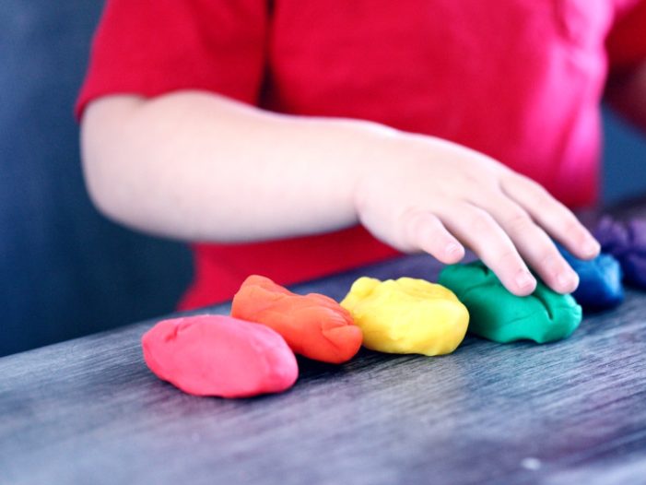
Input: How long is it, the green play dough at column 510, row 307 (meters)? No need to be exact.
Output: 0.06 m
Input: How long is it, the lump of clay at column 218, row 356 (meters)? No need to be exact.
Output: 0.06 m
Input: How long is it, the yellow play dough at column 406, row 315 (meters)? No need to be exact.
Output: 0.05 m
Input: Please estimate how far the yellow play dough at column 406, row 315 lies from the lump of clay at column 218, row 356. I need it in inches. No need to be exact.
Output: 3 in
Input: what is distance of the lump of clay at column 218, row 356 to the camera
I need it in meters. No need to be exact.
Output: 0.58 m
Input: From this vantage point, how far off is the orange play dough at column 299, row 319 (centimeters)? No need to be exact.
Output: 61 cm
